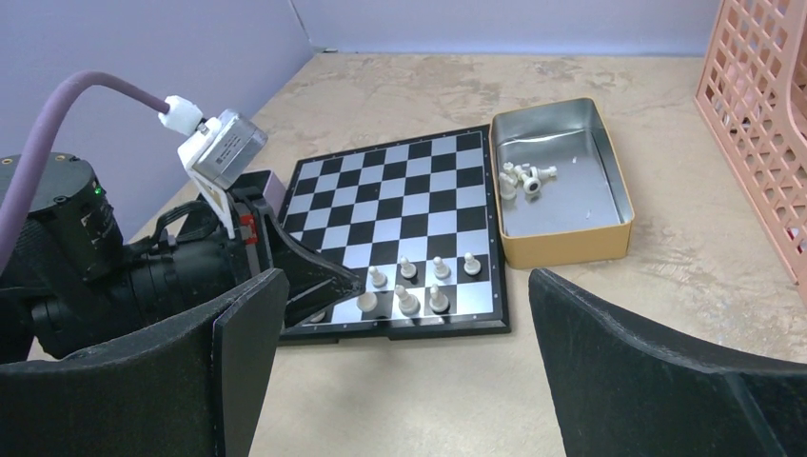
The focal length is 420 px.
Prompt: To center the gripper on the metal tray at x=547, y=135, go left or right?
Response: right

Prompt: With 50 centimeters more along my pointing direction, would I still be short of the metal tray at x=547, y=135? (Y/N)
Response: N

